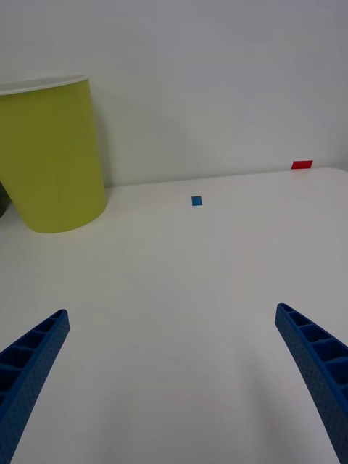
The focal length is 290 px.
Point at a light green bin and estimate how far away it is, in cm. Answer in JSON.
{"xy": [50, 155], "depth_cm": 41.9}
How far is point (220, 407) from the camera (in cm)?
24.2
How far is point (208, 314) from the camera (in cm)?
32.7
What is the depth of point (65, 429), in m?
0.238
